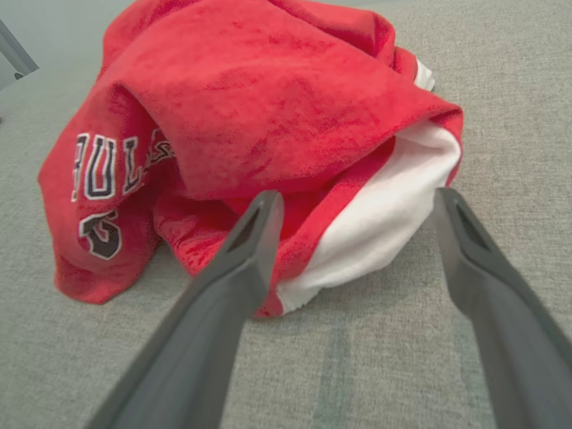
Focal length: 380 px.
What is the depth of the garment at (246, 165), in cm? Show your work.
Actual size ≈ 12.6 cm
Edges: (90, 91), (405, 242)
Size in the image = √((405 − 90)² + (242 − 91)²) = 349 px
Depth = focal length × actual size / size in the image = 380 × 12.6 / 349 = 13.7 cm
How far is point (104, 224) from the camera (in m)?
0.158
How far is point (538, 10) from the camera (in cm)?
28.5
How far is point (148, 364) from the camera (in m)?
0.061
